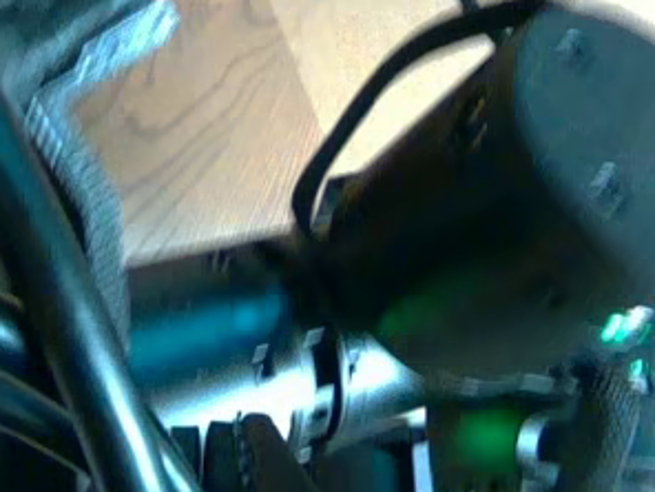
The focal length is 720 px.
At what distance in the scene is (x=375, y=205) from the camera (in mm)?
140

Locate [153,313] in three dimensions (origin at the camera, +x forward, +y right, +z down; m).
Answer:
(0.140, -0.034, 0.013)

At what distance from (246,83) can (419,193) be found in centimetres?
65.4

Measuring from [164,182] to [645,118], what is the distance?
0.472 m

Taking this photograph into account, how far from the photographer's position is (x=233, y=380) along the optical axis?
0.475ft

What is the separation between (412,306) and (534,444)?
2.68 inches

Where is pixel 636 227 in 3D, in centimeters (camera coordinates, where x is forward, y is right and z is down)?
(11.1, 4.3, -0.3)

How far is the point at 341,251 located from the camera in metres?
0.151

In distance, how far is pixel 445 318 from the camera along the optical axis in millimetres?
130

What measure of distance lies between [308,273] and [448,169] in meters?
0.049

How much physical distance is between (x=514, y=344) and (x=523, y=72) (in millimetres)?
44

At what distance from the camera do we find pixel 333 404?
0.523 feet

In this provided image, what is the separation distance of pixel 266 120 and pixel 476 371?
2.215ft

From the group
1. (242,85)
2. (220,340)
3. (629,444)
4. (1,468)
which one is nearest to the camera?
(1,468)

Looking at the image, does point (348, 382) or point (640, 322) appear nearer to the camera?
point (640, 322)

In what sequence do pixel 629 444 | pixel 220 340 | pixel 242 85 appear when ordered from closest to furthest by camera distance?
pixel 220 340 < pixel 629 444 < pixel 242 85

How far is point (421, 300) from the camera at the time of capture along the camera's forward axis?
0.429 feet

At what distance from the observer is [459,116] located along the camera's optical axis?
122mm

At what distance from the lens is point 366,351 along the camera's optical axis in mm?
158

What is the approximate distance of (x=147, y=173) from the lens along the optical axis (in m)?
0.534

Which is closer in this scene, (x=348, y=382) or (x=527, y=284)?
(x=527, y=284)

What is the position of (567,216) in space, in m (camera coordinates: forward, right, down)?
(0.108, 0.033, -0.004)
